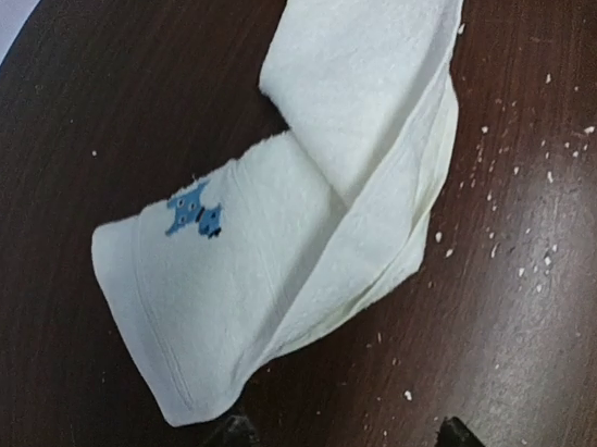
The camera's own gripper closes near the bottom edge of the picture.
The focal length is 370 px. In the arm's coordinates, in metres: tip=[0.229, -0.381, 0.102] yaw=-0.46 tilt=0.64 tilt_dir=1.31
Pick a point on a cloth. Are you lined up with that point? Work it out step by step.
Cloth: at (238, 270)
Going straight down, the gripper lands at: (367, 385)
Gap right in the picture ≈ -0.065 m
Gap up in the picture ≈ 0.059 m
Picture right, in the arm's axes = (cos(yaw), sin(yaw)) = (cos(-0.46), sin(-0.46)) = (0.896, -0.444)
Picture up, in the arm's axes = (-sin(yaw), cos(yaw)) = (0.444, 0.896)
Move = gap right × picture right + gap up × picture up = -0.065 × (0.896, -0.444) + 0.059 × (0.444, 0.896) = (-0.032, 0.082) m
Target = tip + move = (0.229, -0.381) + (-0.032, 0.082) = (0.197, -0.299) m
Length of the move = √((-0.032)² + 0.082²) = 0.088 m
Lined up (within 0.02 m)? 0.088 ≥ 0.02, so no
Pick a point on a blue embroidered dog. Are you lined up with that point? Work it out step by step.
Blue embroidered dog: at (188, 207)
Going straight down, the gripper lands at: (367, 385)
Gap right in the picture ≈ -0.096 m
Gap up in the picture ≈ 0.094 m
Picture right, in the arm's axes = (cos(yaw), sin(yaw)) = (cos(-0.46), sin(-0.46)) = (0.896, -0.444)
Picture up, in the arm's axes = (-sin(yaw), cos(yaw)) = (0.444, 0.896)
Move = gap right × picture right + gap up × picture up = -0.096 × (0.896, -0.444) + 0.094 × (0.444, 0.896) = (-0.044, 0.127) m
Target = tip + move = (0.229, -0.381) + (-0.044, 0.127) = (0.185, -0.254) m
Length of the move = √((-0.044)² + 0.127²) = 0.134 m
Lined up (within 0.02 m)? 0.134 ≥ 0.02, so no
